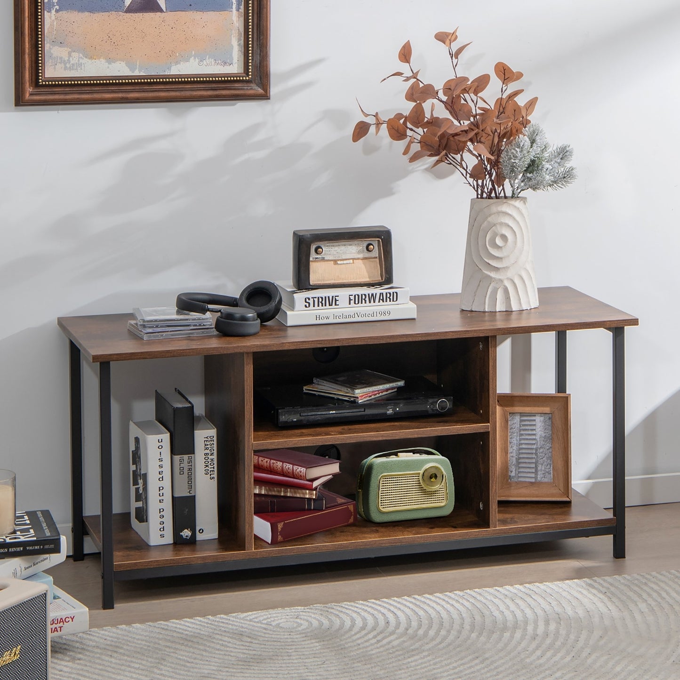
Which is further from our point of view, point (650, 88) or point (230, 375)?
point (650, 88)

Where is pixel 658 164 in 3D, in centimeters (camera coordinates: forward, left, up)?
(550, -93, 51)

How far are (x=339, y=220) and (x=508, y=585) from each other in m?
1.17

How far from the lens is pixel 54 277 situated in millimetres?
4823

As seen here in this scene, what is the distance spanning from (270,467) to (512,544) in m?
0.74

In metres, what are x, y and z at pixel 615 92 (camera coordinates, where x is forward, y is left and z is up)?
(5.35, -0.79, 0.71)

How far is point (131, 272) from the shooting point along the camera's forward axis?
16.1ft

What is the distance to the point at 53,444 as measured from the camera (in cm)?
496

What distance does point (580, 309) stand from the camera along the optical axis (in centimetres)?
484

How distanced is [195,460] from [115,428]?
566 millimetres

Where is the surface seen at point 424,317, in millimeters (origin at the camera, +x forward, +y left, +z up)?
(4722, -213, 56)

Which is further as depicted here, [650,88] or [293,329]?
[650,88]

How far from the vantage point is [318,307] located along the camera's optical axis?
15.1ft

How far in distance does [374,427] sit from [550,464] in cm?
71

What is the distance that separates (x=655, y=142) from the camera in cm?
547

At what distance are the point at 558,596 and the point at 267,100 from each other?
152 cm

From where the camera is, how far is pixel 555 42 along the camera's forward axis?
17.2 ft

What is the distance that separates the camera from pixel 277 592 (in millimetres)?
4556

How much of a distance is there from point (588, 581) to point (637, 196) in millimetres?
1375

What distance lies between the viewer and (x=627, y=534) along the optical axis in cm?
527
